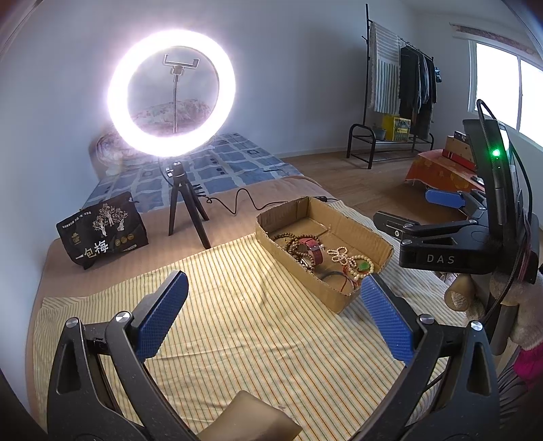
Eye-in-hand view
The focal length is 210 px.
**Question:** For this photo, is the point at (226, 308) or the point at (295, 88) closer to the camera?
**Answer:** The point at (226, 308)

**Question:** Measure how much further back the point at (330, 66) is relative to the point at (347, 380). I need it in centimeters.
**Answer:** 140.9 cm

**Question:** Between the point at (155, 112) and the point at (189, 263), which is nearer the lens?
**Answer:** The point at (155, 112)

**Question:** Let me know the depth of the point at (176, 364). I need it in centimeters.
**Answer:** 23.0 cm

